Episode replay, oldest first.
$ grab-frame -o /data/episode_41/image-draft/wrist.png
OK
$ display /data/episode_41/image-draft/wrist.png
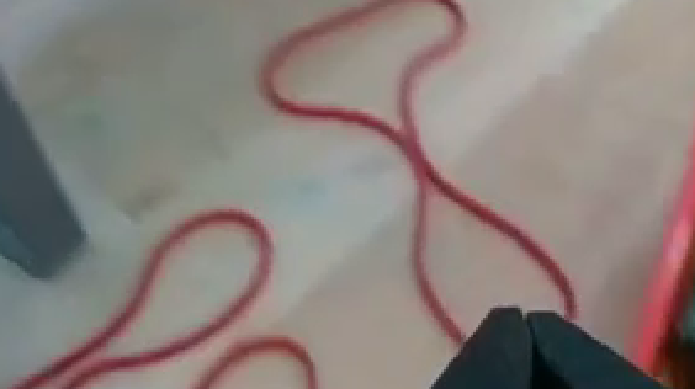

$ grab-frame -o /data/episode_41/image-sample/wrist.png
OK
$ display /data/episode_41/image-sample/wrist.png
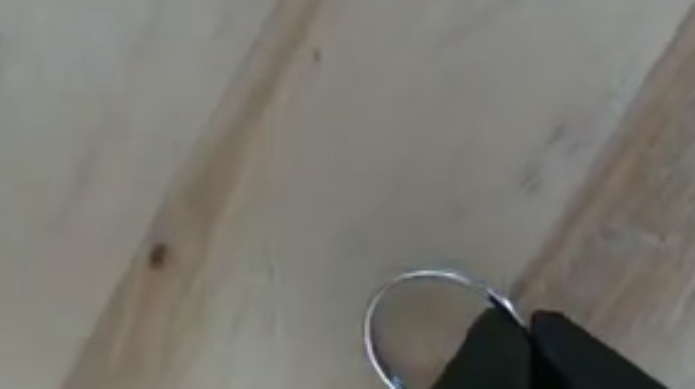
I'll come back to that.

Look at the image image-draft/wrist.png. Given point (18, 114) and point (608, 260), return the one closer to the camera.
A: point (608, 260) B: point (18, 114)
B
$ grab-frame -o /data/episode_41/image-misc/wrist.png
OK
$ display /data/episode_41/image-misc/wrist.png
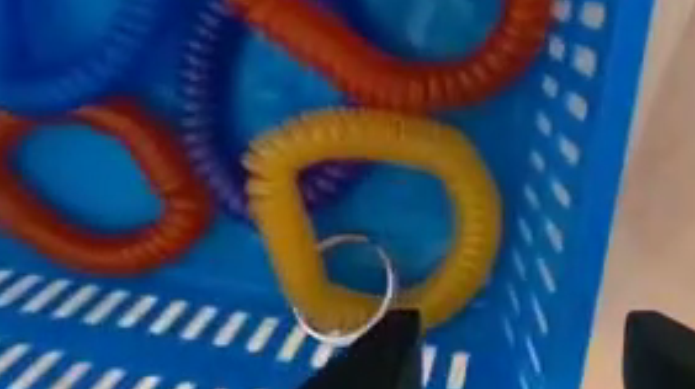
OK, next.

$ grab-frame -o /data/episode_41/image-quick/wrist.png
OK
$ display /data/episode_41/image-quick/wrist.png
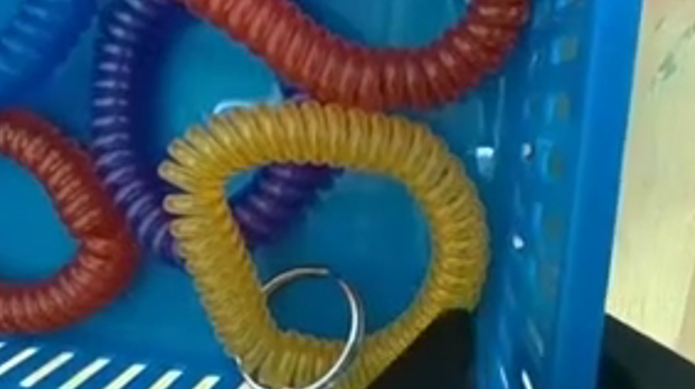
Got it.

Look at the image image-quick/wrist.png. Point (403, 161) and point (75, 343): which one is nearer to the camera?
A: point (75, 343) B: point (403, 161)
B
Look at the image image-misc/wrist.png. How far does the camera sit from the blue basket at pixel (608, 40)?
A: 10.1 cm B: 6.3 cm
A
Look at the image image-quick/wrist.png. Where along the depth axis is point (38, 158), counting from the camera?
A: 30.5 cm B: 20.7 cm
B
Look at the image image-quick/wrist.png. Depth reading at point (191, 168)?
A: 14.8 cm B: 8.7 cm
A
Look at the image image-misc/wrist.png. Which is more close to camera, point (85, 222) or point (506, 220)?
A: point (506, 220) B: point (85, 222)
A
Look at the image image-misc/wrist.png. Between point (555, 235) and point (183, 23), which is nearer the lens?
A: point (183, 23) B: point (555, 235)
B
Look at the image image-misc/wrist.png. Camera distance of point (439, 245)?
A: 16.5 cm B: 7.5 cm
A
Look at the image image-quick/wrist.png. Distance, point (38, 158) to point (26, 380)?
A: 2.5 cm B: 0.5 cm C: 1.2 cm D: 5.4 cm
D
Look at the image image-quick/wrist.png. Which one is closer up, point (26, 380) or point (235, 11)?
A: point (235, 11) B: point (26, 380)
A
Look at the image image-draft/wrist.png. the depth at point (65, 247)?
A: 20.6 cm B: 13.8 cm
A
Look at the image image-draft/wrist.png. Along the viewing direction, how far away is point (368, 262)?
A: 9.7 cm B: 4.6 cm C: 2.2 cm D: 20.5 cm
D
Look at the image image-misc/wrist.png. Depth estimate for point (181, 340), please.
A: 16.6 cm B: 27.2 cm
A
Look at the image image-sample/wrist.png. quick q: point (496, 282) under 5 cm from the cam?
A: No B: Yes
A
